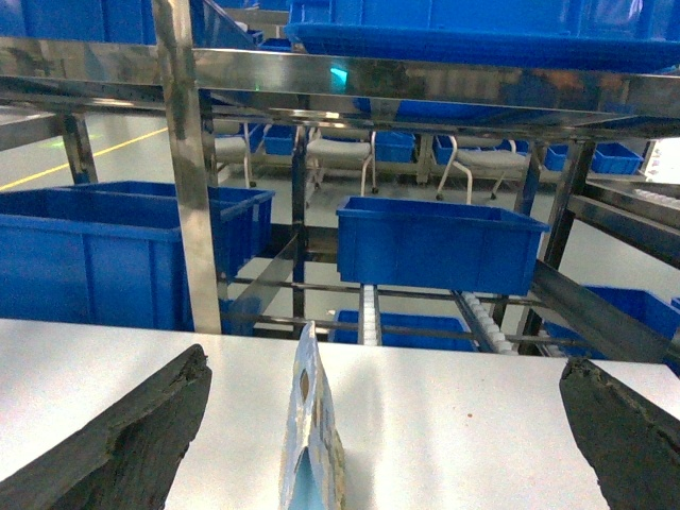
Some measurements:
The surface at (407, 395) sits 494 millimetres from the camera.
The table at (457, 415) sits 469 millimetres from the camera.
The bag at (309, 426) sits 264 millimetres from the camera.
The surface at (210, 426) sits 440 millimetres from the camera.
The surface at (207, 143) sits 484 millimetres from the camera.
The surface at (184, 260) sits 642 millimetres from the camera.
